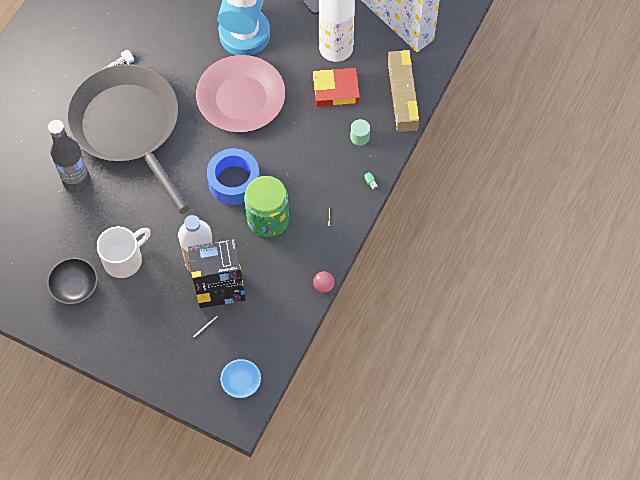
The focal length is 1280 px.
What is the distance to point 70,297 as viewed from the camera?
2.63 m

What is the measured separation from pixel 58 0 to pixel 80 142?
40.1 cm

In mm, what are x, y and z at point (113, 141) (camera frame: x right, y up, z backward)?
(-447, 213, -2780)

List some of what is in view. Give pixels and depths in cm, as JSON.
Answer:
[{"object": "jar", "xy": [267, 206], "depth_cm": 258.2}, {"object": "box", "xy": [403, 91], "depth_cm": 278.3}]

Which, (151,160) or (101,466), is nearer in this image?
(151,160)

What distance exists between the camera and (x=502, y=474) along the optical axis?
10.424ft

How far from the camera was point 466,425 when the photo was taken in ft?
10.60

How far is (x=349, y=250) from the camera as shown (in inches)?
105.30

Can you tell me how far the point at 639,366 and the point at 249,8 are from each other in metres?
1.38

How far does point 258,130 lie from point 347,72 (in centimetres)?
23.5

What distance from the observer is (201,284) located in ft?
8.24

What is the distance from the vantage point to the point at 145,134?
278.7 centimetres

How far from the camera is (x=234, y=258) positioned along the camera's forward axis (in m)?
2.49

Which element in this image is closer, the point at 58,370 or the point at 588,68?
the point at 58,370

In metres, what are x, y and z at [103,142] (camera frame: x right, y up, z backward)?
(-0.469, 0.211, -2.779)

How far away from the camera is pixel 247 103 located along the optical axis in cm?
281.8

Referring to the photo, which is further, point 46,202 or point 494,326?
point 494,326

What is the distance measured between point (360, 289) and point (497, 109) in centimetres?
67.1
